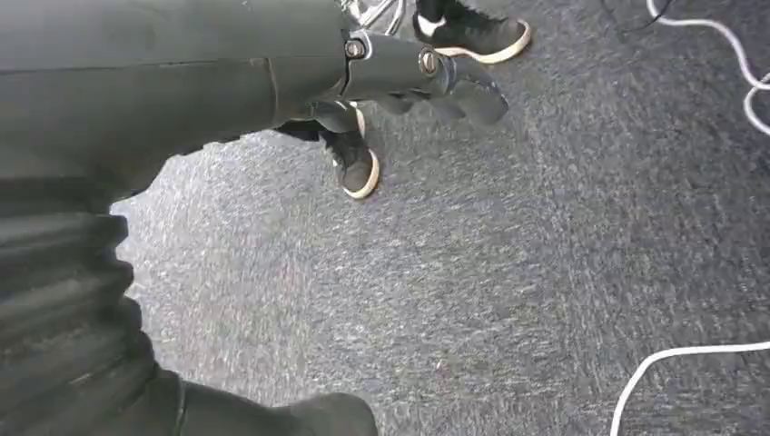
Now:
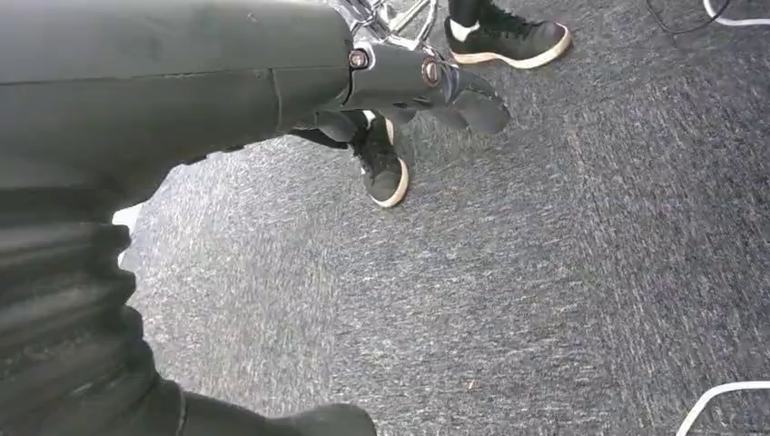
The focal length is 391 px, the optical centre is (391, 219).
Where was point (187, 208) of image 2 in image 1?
[160, 203]
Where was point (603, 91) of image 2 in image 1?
[560, 85]
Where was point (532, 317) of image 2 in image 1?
[495, 299]
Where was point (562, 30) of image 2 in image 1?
[523, 27]
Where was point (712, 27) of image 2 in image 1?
[656, 26]
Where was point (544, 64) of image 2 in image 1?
[507, 59]
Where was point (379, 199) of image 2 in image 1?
[351, 190]
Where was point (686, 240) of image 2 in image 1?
[632, 223]
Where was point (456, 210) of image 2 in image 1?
[425, 199]
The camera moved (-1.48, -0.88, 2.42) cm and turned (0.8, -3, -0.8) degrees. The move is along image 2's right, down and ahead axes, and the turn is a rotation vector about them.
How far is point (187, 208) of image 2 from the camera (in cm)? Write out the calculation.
In image 1: (160, 203)
Lens distortion: small
Corrected for the turn = (160, 203) rotated by (-0.8, 3, 0.8) degrees = (187, 206)
Disparity in y = 206 − 208 = -2 px, too small to triangulate
Depth by eye ≈ 126.3 cm
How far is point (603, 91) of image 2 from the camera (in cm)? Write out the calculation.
In image 1: (560, 85)
Lens distortion: small
Corrected for the turn = (560, 85) rotated by (-0.8, 3, 0.8) degrees = (586, 90)
Disparity in x = 586 − 603 = -17 px
Pixels from centre = 586 − 391 = 195 px
Depth = (focal length × move right − pixels from centre × move ahead) ÷ disparity = (391 × (-1.48) − 195 × 2.42) ÷ (-17) = (-578.68 − 471.9) ÷ (-17) = -1050.58 ÷ (-17) = 61.8 cm
